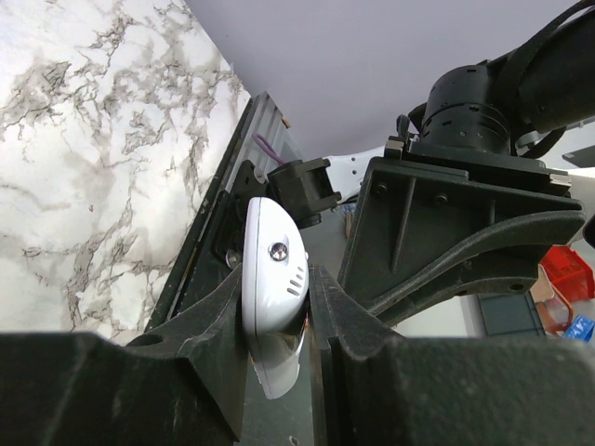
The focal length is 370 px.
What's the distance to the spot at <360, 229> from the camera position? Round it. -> 18 cm
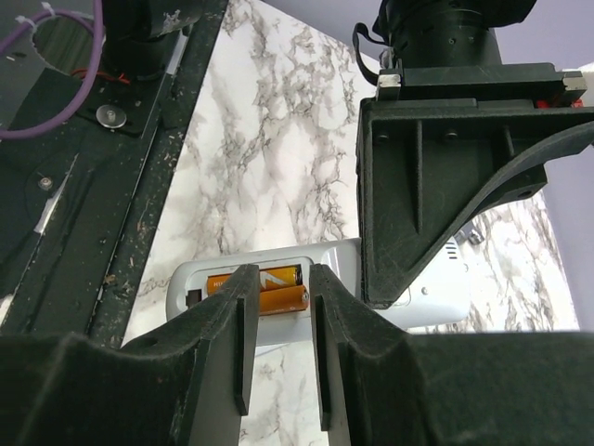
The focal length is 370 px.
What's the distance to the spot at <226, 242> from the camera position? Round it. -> 41 cm
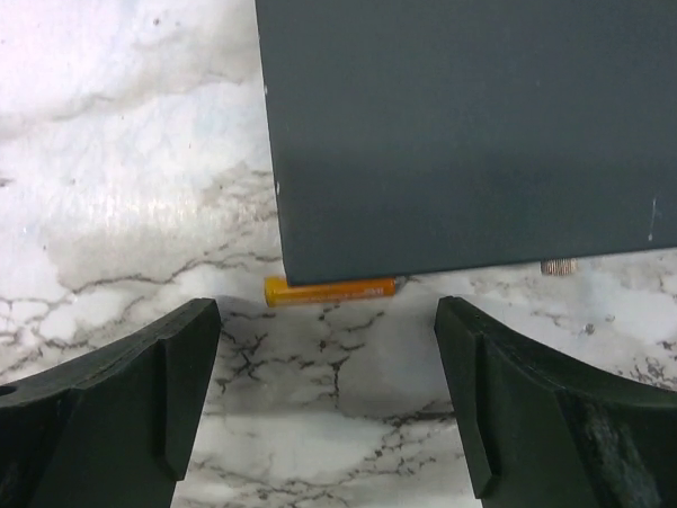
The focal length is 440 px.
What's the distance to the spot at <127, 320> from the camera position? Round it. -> 16 cm
